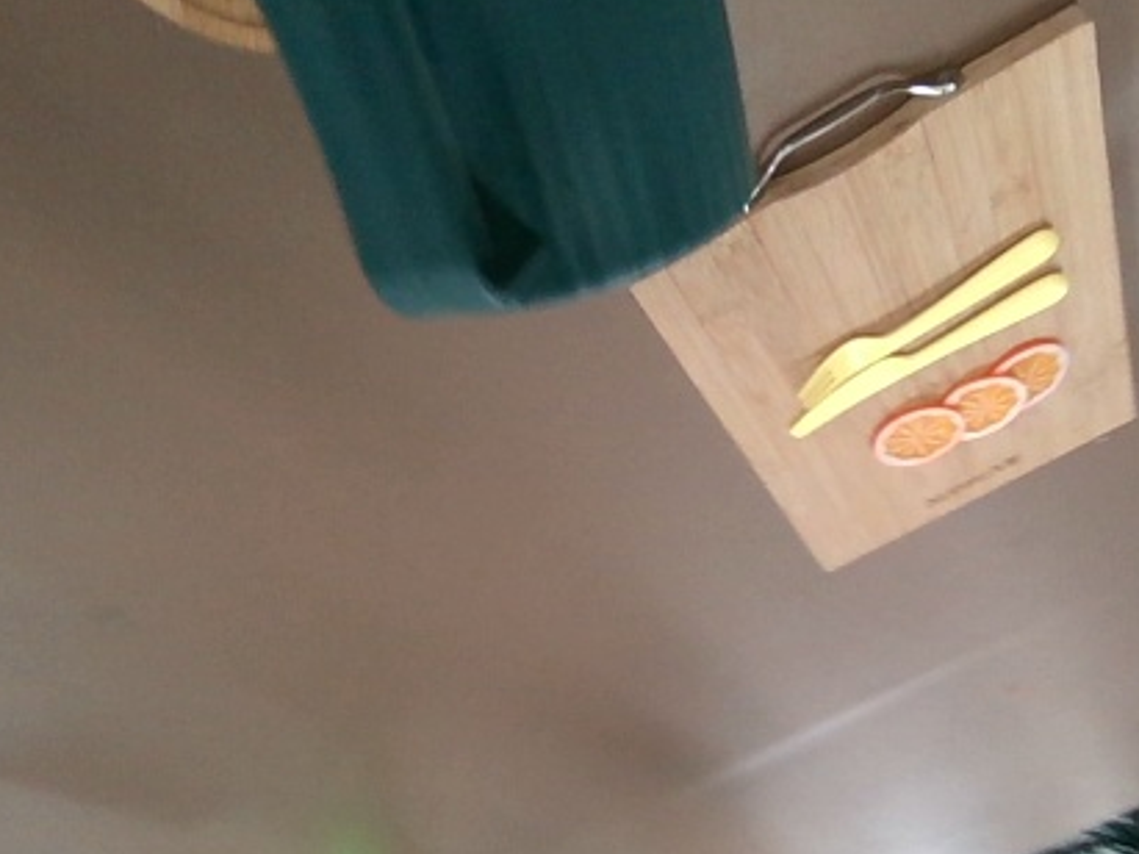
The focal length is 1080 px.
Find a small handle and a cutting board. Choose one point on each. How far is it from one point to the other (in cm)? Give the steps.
Small handle: pixel (885, 90), depth: about 48.3 cm
Cutting board: pixel (849, 248), depth: about 54.0 cm
Gap in the image plane: about 5.6 cm
Depth gap = 54.0 - 48.3 = 5.7 cm
Straight-line distance = sqrt(gap in the image plane^2 + depth gap^2) = sqrt(5.6^2 + 5.7^2) = 8.0 cm
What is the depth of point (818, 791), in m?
1.169
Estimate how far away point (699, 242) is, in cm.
19.7
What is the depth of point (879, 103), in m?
0.491
